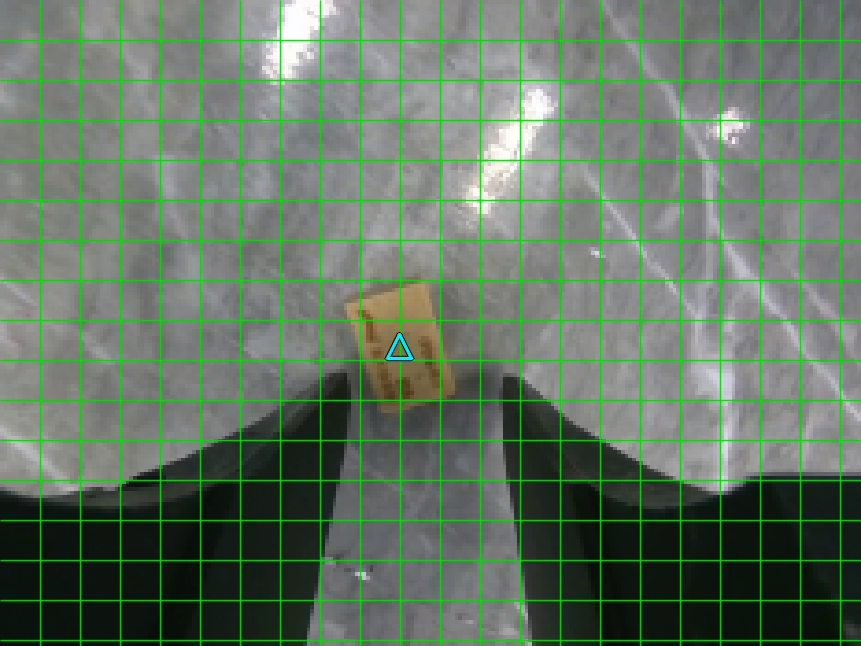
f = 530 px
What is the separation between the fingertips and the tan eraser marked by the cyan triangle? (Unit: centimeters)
1.6 cm

